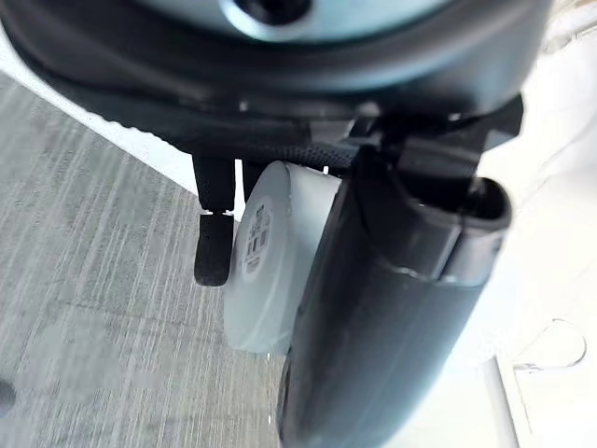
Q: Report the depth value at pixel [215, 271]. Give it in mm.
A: about 137 mm
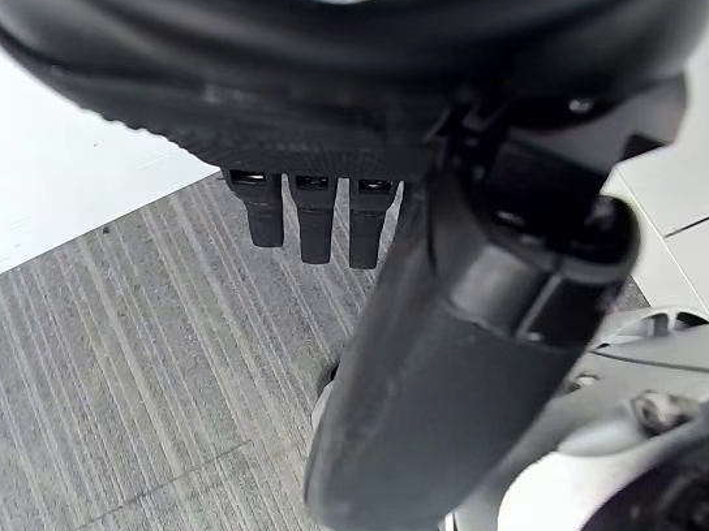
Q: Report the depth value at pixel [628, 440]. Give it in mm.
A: about 90 mm
